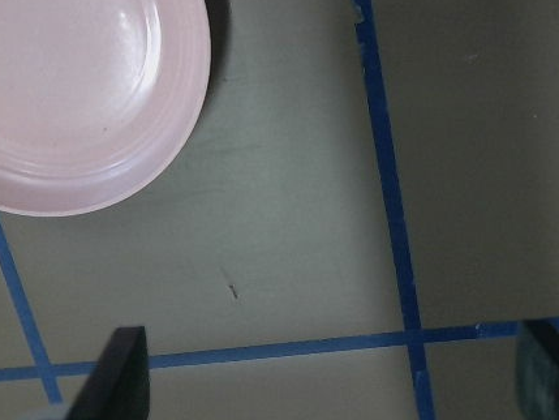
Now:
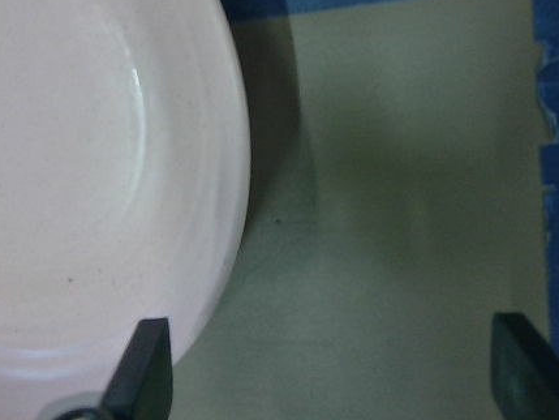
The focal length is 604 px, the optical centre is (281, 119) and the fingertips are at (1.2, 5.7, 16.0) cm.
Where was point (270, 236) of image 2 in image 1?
[222, 88]
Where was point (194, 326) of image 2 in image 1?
[183, 138]
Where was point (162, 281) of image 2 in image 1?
[161, 121]
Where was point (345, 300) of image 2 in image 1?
[264, 120]
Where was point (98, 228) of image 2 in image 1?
[120, 96]
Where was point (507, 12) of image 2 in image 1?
out of view
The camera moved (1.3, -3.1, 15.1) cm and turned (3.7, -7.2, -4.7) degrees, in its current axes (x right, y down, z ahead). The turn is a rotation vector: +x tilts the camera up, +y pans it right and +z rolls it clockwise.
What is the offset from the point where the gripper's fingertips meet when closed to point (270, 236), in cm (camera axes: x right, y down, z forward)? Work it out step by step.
In image 1: (222, 88)
Lens distortion: small
Corrected for the turn = (222, 88) rotated by (-3.7, 7.2, 4.7) degrees = (299, 125)
Parallax in y = 125 - 236 = -111 px
Pixels from centre = 125 - 119 = 6 px
Depth = (focal length * move down - pixels from centre * move ahead) / parallax = (604 * (-3.1) - 6 * 15.1) / (-111) = (-1872.4 - 90.6) / (-111) = -1963 / (-111) = 17.7 cm
Right of the camera = (x - centre x) * depth / focal length = (270 - 281) * 17.7 / 604 = -0.3 cm
Down from the camera = (y - centre y) * depth / focal length = (236 - 119) * 17.7 / 604 = 3.4 cm
Offset = (right, down, depth) - fingertips = (-0.3, 3.4, 17.7) - (1.2, 5.7, 16.0) = (-1.5, -2.3, 1.7) cm
Would closing now pinch that exact spot? no
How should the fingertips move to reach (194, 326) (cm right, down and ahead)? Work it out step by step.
In image 1: (183, 138)
Lens distortion: small
Corrected for the turn = (183, 138) rotated by (-3.7, 7.2, 4.7) degrees = (257, 172)
Parallax in y = 172 - 326 = -154 px
Pixels from centre = 172 - 119 = 53 px
Depth = (focal length * move down - pixels from centre * move ahead) / parallax = (604 * (-3.1) - 53 * 15.1) / (-154) = (-1872.4 - 800.3) / (-154) = -2672.7 / (-154) = 17.4 cm
Right of the camera = (x - centre x) * depth / focal length = (194 - 281) * 17.4 / 604 = -2.5 cm
Down from the camera = (y - centre y) * depth / focal length = (326 - 119) * 17.4 / 604 = 6.0 cm
Offset = (right, down, depth) - fingertips = (-2.5, 6.0, 17.4) - (1.2, 5.7, 16.0) = (-3.7, 0.3, 1.4) cm
Would closing now pinch that exact spot? maybe
